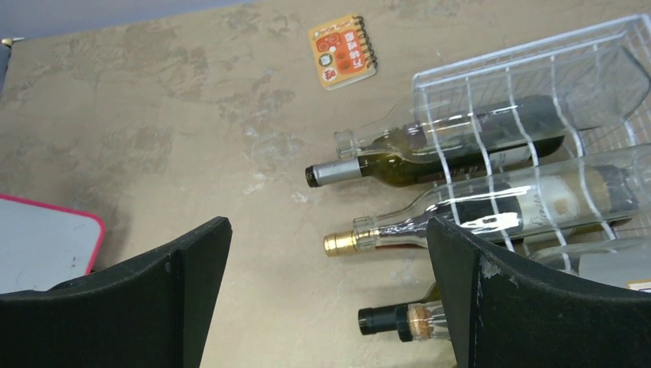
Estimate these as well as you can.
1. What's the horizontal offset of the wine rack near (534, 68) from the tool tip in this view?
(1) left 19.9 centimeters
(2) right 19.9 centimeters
(2) right 19.9 centimeters
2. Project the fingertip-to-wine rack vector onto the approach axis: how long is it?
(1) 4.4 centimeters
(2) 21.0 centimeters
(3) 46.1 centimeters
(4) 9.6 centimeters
(2) 21.0 centimeters
